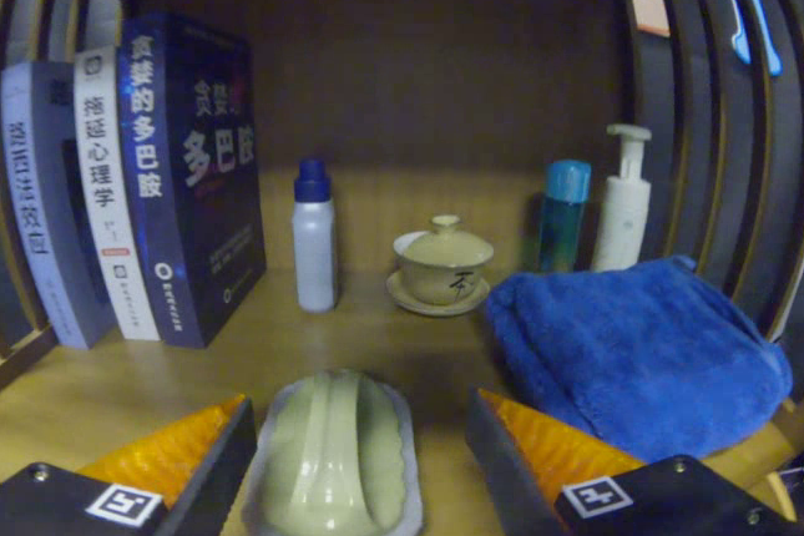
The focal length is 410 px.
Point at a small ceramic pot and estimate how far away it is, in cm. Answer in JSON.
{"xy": [445, 256], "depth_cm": 30.1}
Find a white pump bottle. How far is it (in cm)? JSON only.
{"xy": [622, 224], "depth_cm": 30.8}
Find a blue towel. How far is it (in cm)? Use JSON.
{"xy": [645, 362], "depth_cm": 16.6}
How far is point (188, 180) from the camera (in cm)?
25.1
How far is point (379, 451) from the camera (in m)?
0.15
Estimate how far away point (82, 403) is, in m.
0.20
